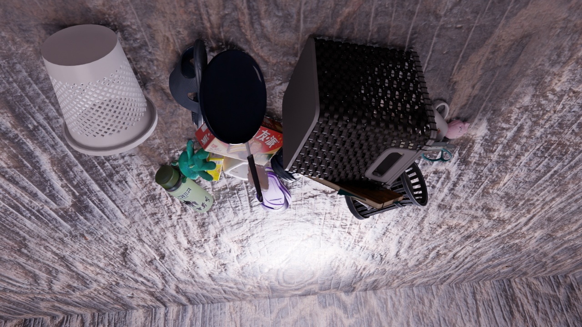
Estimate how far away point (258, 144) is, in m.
1.01
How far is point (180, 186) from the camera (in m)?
1.29
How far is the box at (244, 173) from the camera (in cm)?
121.6
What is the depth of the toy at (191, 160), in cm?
117.8
